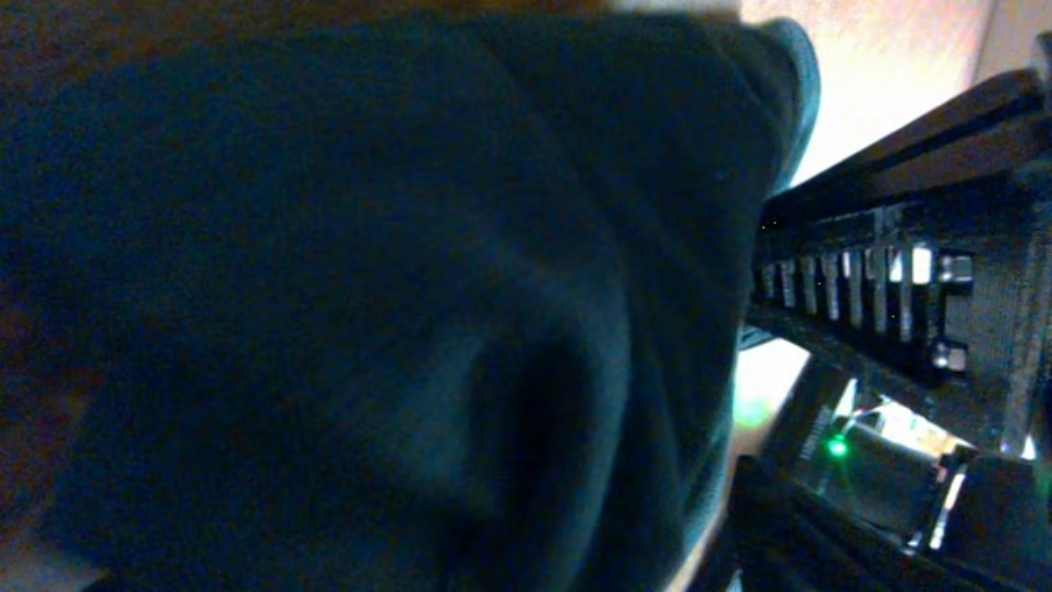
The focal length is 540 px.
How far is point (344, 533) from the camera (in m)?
0.063
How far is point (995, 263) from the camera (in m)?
0.092
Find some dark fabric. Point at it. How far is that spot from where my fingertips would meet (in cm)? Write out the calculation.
Where the fingertips would meet: at (522, 486), depth ~ 9.5 cm
Dark fabric: at (382, 235), depth ~ 6.7 cm
Ahead = object depth - fingertip depth = 6.7 - 9.5 = -2.8 cm
Right of the fingertips ~ -1.7 cm
Down from the fingertips ~ -4.1 cm
Total distance = sqrt(ahead**2 + right**2 + down**2) = sqrt((-2.8)**2 + (-1.7)**2 + (-4.1)**2) = 5.2 cm
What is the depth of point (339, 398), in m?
0.061
